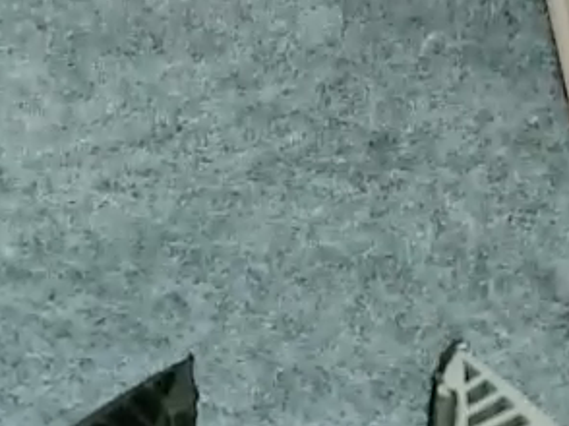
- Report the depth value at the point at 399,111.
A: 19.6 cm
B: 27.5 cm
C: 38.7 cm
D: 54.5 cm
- A
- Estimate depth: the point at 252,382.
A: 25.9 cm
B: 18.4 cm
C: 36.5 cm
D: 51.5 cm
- B
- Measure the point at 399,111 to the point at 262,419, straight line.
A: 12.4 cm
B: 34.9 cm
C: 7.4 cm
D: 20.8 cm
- C
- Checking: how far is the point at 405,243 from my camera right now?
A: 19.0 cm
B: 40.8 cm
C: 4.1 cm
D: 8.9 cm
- A
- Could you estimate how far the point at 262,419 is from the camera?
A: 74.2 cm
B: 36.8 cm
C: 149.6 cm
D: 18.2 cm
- D
